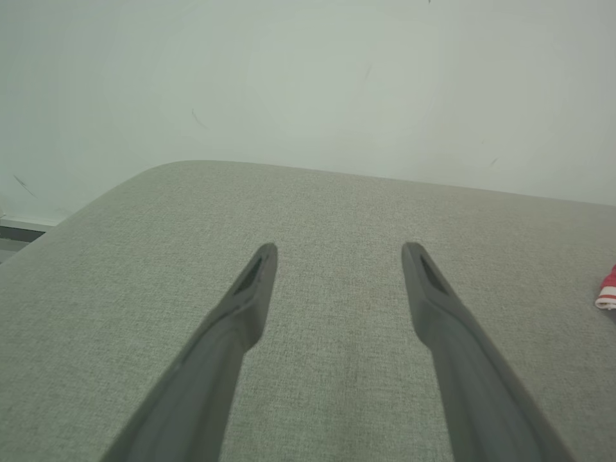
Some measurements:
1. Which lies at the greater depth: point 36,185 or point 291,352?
Point 36,185 sits farther back.
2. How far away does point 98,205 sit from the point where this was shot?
Roughly 388 millimeters from the viewpoint.
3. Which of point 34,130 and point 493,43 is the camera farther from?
Point 34,130.
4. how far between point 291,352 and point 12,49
Around 818 millimeters.
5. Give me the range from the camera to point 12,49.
That's 618 millimeters.
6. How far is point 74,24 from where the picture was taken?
Somewhere near 580 millimeters.
